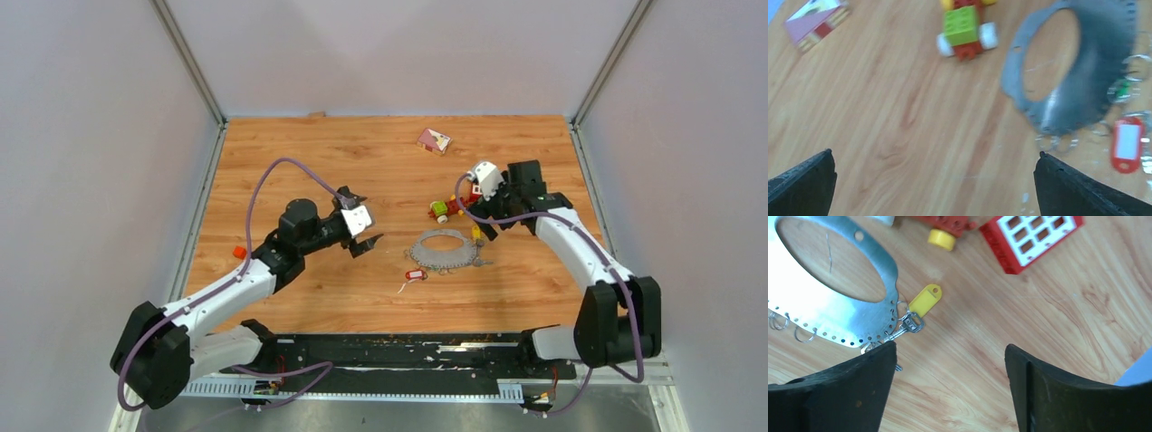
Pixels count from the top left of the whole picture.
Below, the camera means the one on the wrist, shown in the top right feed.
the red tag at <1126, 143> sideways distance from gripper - 15.9 centimeters right.
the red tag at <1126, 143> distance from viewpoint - 29.0 centimeters.
